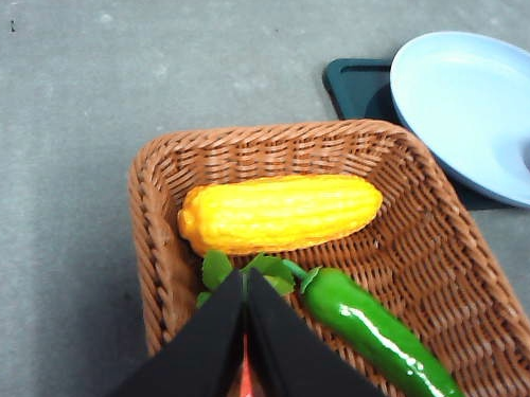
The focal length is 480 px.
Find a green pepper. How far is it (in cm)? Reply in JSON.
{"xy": [337, 302], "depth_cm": 27.2}
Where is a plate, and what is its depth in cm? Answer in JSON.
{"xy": [483, 101], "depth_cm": 46.5}
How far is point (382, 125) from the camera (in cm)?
33.3
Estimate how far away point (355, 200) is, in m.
0.305
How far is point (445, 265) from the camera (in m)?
0.296
